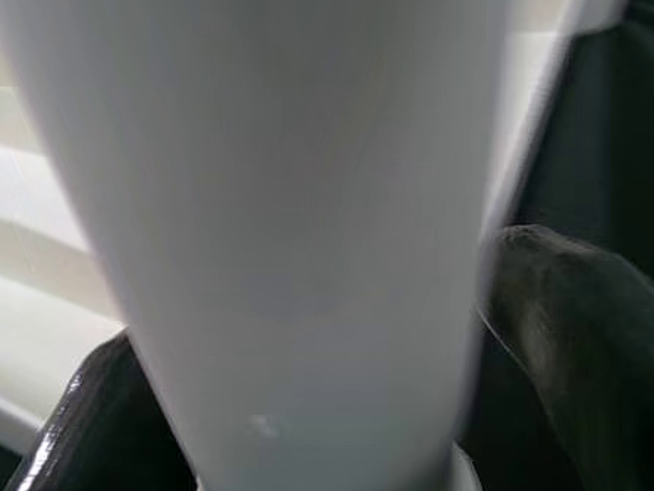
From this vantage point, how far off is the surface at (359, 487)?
6.3 cm.
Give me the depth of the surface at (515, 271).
8.1 cm.
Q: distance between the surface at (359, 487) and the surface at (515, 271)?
3.6 cm.
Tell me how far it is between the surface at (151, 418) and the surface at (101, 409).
0.5 cm.
